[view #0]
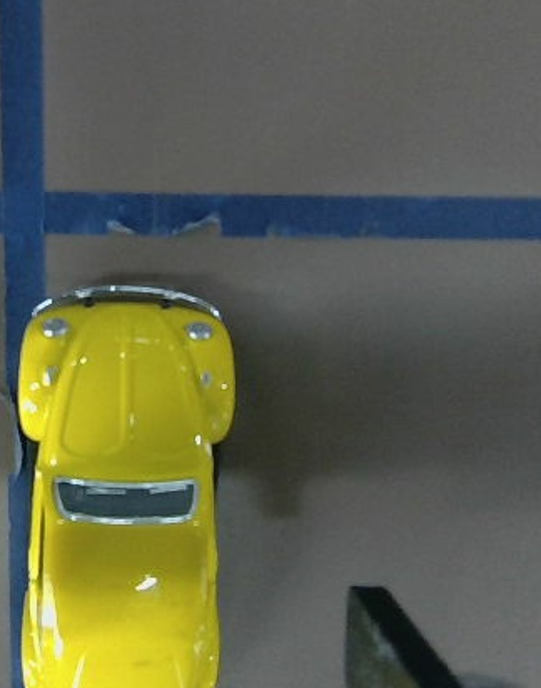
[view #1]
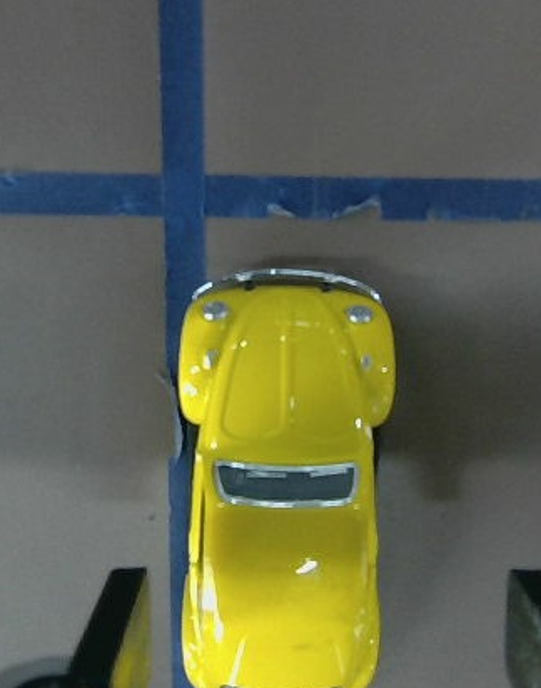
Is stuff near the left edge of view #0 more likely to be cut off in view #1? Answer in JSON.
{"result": "no"}
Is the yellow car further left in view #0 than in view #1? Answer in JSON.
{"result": "yes"}
